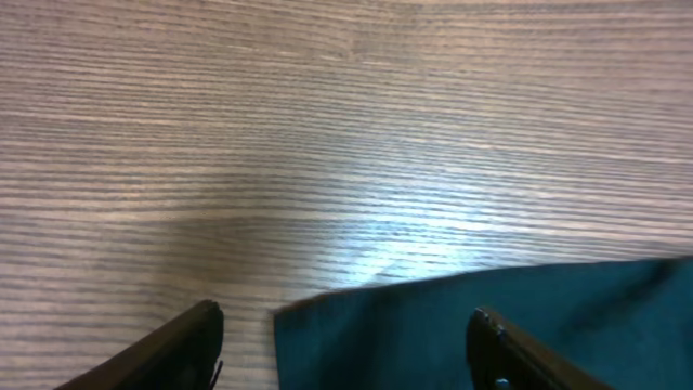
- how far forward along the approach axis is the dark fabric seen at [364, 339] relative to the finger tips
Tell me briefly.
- 0.038 meters ahead.
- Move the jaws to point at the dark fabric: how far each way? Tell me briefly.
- Approximately 0.008 meters to the right and 0.050 meters down.
